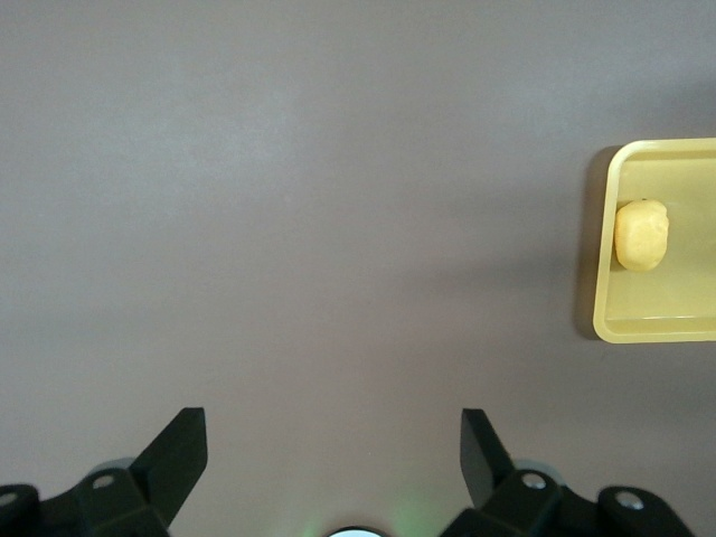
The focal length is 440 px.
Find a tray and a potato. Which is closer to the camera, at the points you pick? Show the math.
Tray: pixel (660, 329), depth ≈ 58.3 cm
Potato: pixel (640, 234), depth ≈ 52.3 cm
Compare the depths: 52.3 < 58.3
Closer to the camera: potato
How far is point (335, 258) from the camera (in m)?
0.580
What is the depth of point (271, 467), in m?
0.653
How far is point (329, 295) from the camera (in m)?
0.592
